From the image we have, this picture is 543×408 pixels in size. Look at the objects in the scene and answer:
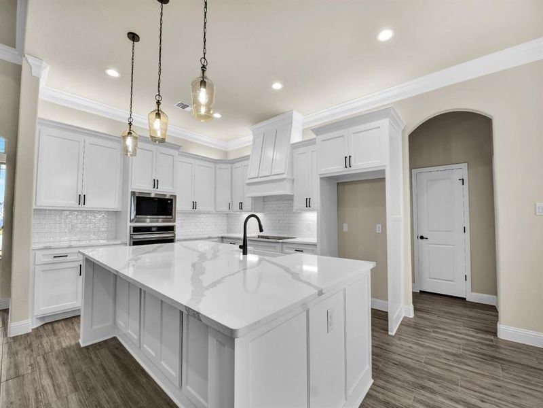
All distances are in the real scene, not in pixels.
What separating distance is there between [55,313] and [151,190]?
2.02m

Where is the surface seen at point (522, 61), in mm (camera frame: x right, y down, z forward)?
(2661, -1505, 2756)

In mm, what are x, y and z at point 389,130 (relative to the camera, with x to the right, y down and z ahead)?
(1421, -884, 3125)

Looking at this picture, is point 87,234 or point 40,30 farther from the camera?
point 87,234

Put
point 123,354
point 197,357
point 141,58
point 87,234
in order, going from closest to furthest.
1. point 197,357
2. point 123,354
3. point 141,58
4. point 87,234

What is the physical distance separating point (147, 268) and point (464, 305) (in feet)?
14.5

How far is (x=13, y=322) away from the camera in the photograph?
112 inches

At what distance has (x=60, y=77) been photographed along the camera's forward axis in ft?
11.1

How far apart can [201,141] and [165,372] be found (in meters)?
4.76

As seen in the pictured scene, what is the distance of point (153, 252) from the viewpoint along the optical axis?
2.41m

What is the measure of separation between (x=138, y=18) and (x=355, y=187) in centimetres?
334

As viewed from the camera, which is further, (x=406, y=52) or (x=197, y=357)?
(x=406, y=52)

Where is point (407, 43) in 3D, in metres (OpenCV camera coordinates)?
(1.41, -1.65, 2.70)

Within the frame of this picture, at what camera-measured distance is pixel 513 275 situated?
277 cm

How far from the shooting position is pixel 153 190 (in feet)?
14.2

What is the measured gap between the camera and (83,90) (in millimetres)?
3740

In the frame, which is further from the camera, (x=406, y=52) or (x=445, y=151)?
(x=445, y=151)

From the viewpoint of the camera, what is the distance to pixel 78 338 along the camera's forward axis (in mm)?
2793

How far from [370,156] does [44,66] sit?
4013 mm

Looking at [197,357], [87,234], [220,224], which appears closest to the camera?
[197,357]

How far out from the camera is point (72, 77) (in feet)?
11.2

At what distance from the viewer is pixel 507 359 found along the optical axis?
7.85 feet

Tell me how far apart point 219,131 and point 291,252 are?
3039mm
